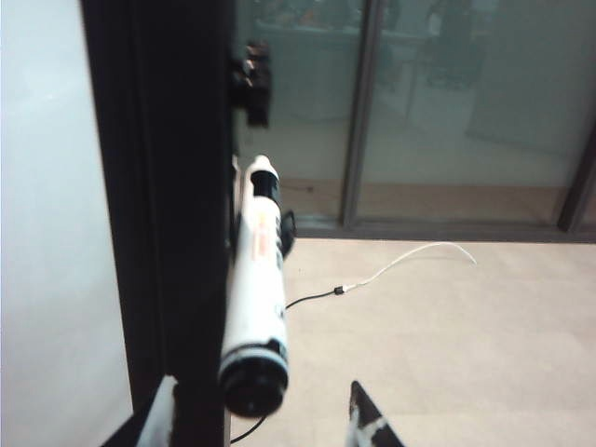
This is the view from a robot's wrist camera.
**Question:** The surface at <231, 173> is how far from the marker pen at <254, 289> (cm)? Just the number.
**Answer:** 3

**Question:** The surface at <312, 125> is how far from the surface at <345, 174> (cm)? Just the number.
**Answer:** 23

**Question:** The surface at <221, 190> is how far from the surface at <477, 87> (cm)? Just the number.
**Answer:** 161

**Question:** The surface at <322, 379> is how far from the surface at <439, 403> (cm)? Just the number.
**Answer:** 33

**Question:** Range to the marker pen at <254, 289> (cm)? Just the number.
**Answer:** 11

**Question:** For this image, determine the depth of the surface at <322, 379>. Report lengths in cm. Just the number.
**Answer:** 123

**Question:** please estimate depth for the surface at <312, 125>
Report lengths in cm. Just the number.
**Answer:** 154

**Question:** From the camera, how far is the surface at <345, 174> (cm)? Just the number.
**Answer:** 163

